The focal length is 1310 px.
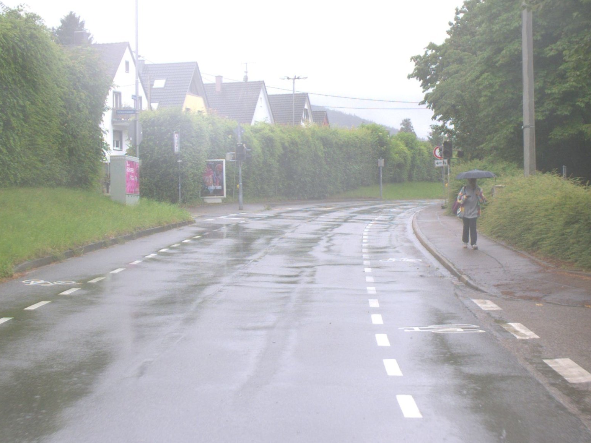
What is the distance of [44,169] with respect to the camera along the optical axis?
36059 millimetres

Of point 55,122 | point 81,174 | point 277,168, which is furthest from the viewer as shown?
point 277,168

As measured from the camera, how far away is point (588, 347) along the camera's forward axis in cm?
1277

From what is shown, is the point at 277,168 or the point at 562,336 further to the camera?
the point at 277,168

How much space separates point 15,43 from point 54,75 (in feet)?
11.4

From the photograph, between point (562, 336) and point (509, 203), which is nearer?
point (562, 336)

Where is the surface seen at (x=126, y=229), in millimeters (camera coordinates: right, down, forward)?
(-4043, 185, 31384)

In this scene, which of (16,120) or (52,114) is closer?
(16,120)

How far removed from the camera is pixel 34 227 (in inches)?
1042

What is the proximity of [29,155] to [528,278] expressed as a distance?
700 inches

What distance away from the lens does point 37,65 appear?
3375 centimetres

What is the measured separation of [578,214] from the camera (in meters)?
22.5

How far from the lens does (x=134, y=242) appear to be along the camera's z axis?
101 feet

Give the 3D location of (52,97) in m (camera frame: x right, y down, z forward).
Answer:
(-6.59, -3.35, 35.50)

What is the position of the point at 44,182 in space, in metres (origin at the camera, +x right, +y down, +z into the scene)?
(-7.05, -1.09, 36.73)

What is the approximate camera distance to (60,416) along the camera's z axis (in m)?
8.79

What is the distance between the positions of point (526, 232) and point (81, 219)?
10444mm

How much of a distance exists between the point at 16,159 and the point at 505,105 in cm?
2349

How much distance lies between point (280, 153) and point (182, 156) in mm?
19092

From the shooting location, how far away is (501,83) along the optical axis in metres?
48.2

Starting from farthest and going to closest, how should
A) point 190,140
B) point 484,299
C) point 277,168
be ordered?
point 277,168 → point 190,140 → point 484,299

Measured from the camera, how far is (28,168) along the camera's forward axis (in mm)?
33943

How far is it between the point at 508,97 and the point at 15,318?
39.4 metres
